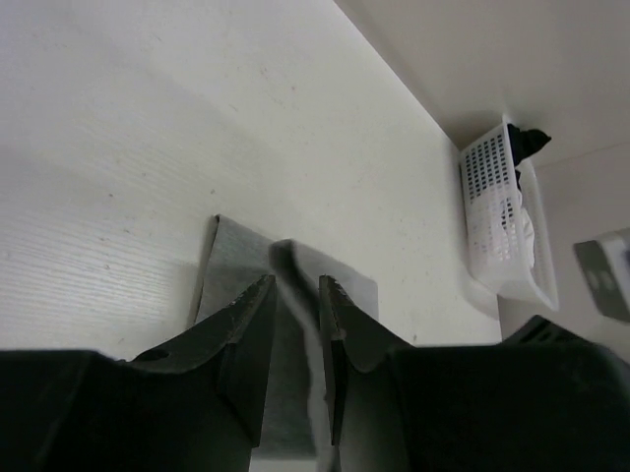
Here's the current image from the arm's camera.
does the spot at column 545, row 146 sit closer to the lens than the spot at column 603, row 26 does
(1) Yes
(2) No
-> (2) No
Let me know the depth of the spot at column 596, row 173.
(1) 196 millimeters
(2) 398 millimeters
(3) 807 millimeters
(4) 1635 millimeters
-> (3) 807 millimeters
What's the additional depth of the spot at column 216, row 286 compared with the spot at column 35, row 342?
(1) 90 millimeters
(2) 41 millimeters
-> (1) 90 millimeters
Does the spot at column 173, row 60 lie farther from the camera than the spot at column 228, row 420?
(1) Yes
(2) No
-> (1) Yes
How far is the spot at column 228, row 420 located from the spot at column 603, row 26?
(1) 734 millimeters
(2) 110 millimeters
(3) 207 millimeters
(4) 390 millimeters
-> (1) 734 millimeters
